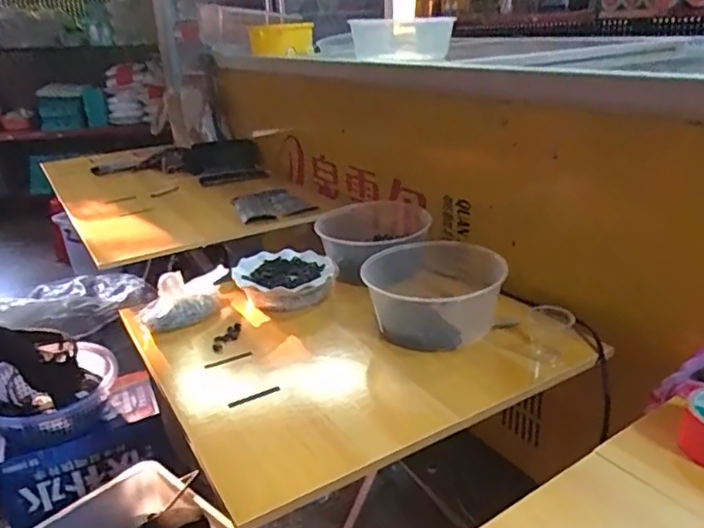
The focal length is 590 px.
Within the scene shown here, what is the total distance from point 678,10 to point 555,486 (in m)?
2.244

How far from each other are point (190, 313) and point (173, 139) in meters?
1.527

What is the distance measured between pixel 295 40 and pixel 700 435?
1762 mm

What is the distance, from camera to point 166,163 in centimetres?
208.7

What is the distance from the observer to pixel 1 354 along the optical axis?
1.365 metres

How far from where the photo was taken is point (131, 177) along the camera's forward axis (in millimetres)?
2083

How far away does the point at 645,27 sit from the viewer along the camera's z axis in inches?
93.77

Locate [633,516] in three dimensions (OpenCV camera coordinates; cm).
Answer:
(25.5, 22.9, 53.5)

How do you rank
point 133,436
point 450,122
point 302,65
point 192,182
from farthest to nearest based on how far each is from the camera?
point 192,182
point 302,65
point 450,122
point 133,436

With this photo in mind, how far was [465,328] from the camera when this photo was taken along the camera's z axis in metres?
0.987

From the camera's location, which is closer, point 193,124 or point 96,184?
point 96,184

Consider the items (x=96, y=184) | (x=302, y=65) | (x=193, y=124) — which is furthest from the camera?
(x=193, y=124)

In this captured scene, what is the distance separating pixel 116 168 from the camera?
215.8 centimetres

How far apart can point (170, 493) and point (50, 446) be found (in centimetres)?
45.6

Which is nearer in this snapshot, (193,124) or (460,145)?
(460,145)

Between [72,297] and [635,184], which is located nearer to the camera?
[635,184]

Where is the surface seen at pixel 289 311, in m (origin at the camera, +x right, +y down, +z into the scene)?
(-0.117, 0.088, 1.094)

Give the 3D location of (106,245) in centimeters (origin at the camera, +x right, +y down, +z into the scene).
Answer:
(-53.9, -4.0, 129.2)

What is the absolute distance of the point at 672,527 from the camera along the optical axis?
525 mm

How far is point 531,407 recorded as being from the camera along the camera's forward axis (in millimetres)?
1171

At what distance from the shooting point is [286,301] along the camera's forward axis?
1.087m

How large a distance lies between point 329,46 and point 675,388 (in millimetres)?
1765

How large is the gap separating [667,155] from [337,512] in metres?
0.939
